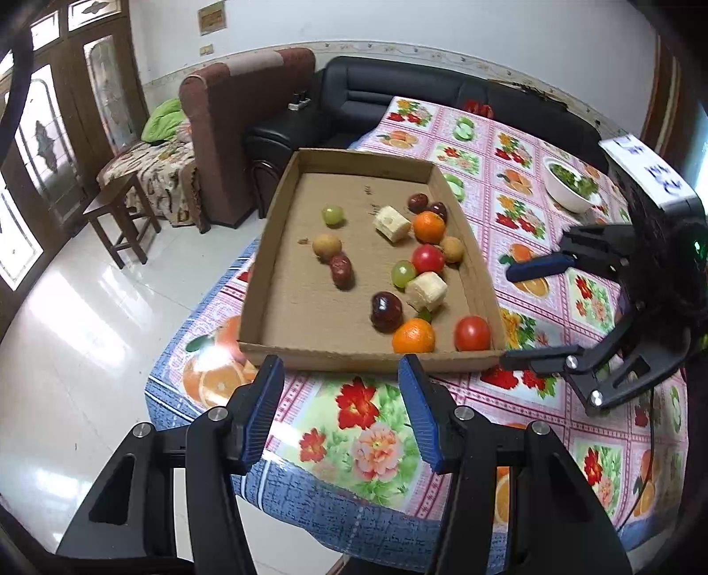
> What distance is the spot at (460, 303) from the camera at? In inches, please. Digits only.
9.8
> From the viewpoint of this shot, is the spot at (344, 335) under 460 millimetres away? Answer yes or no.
yes
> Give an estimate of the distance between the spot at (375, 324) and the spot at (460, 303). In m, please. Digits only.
0.093
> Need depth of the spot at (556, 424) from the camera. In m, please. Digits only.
0.167
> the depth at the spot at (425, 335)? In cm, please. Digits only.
19.2
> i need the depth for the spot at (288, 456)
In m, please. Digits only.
0.162
